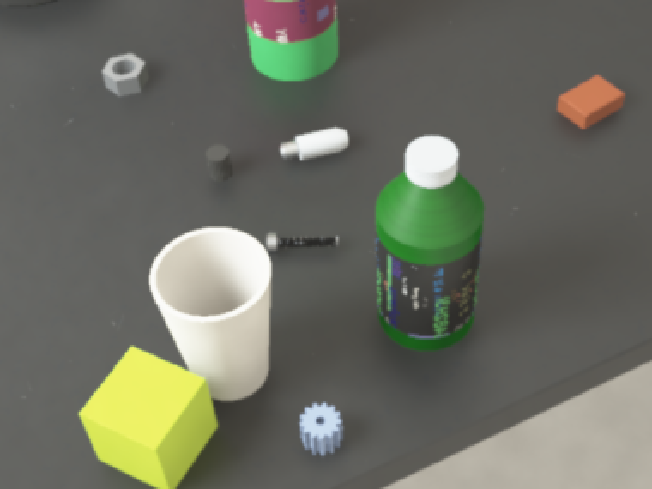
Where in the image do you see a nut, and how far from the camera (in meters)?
[126, 74], 0.889 meters

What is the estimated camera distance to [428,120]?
0.86m

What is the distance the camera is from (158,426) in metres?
0.61

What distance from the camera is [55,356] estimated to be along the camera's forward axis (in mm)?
719

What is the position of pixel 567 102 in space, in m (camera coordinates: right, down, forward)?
(0.191, -0.112, 0.840)

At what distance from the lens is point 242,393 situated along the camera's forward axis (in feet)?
2.24

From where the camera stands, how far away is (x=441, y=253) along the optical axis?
630mm

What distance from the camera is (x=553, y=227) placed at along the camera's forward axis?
77.3 centimetres

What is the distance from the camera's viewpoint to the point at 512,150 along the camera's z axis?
829 millimetres

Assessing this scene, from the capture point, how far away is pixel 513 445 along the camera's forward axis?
1669mm

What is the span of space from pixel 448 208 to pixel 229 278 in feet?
0.50

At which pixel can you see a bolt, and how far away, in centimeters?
(297, 242), 76.3 centimeters

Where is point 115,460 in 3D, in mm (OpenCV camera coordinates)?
(-132, 135, 648)

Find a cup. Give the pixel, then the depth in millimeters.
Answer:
[211, 289], 683 millimeters

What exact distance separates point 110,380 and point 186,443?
60 mm
